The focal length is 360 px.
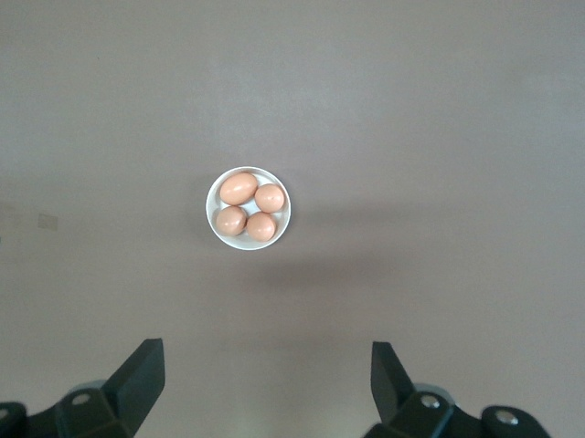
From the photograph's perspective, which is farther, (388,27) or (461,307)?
(461,307)

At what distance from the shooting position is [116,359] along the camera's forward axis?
0.595 meters

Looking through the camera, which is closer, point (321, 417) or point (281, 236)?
point (281, 236)

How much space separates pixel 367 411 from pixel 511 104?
0.548 meters

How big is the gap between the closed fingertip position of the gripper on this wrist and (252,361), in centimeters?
47.2

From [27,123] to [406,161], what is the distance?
568mm

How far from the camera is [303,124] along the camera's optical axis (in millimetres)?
521

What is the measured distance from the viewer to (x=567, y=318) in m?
0.581

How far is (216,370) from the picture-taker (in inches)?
23.58

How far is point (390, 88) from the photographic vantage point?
511 mm

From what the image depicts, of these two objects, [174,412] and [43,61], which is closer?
[43,61]

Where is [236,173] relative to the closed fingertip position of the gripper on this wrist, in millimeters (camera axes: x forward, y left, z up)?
(344, 73, 127)

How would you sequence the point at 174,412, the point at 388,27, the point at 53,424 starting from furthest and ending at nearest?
the point at 174,412, the point at 388,27, the point at 53,424

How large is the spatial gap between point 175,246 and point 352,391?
38.5 cm

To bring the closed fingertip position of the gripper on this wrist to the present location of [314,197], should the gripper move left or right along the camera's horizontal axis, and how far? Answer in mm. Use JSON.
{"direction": "right", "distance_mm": 41}

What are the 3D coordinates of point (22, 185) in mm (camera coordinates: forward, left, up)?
(540, 420, 54)

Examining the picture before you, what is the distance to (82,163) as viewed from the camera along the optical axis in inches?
21.00

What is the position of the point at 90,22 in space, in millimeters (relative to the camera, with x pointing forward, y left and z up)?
(495, 288, 281)

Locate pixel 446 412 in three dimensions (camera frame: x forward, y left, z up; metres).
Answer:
(0.100, -0.043, -0.055)

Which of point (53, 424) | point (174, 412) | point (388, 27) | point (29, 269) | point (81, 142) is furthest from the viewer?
point (174, 412)

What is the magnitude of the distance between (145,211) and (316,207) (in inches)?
10.43

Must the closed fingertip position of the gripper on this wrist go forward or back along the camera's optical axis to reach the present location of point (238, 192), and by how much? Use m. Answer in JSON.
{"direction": "forward", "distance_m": 0.338}

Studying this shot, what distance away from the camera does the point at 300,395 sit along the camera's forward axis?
608mm

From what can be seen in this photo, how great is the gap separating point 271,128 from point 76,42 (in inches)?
11.89

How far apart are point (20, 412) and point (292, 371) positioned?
20.94 inches

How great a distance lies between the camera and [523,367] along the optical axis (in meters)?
0.597

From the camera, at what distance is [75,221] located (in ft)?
1.806
